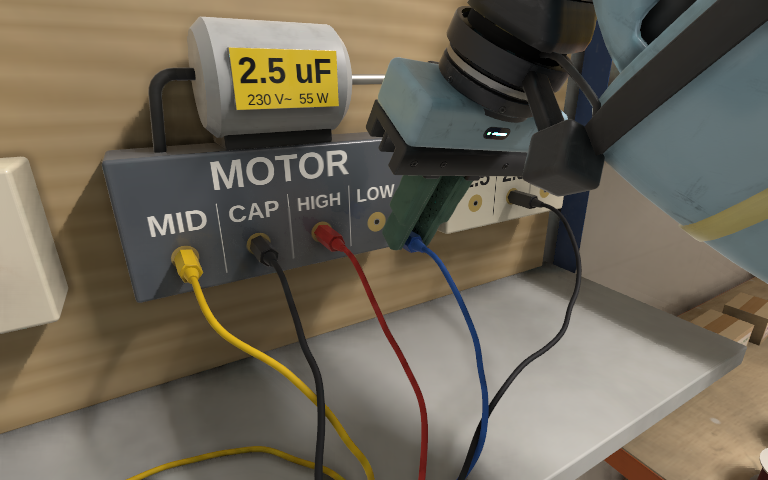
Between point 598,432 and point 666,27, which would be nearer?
point 666,27

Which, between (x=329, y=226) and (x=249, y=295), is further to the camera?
(x=249, y=295)

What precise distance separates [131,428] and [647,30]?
412 millimetres

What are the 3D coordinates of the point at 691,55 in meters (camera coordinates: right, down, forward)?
(0.097, -0.058, 0.131)

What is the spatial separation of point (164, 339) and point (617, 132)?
0.366 m

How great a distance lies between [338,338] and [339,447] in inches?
5.50

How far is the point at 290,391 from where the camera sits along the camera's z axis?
0.360 metres

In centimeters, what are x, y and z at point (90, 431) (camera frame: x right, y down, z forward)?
(-22.7, 14.8, 32.0)

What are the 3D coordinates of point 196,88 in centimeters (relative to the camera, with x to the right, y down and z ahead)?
(-13.0, -10.5, 28.7)

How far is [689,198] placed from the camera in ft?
0.496

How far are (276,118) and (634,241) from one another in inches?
27.38

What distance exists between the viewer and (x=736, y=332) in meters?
0.744

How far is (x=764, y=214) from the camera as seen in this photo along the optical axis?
137 mm

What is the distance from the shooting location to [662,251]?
802 millimetres

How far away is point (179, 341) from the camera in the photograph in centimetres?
36.5

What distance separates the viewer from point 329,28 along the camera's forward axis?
293mm

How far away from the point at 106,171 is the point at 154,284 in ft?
0.268

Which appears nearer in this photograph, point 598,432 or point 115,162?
point 115,162

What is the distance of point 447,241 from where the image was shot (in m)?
0.490

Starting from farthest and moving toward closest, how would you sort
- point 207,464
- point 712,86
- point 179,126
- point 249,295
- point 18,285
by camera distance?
1. point 249,295
2. point 179,126
3. point 207,464
4. point 18,285
5. point 712,86

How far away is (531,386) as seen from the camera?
14.30 inches

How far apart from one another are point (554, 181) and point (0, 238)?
0.993ft

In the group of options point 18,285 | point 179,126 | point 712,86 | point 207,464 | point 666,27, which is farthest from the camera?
point 179,126
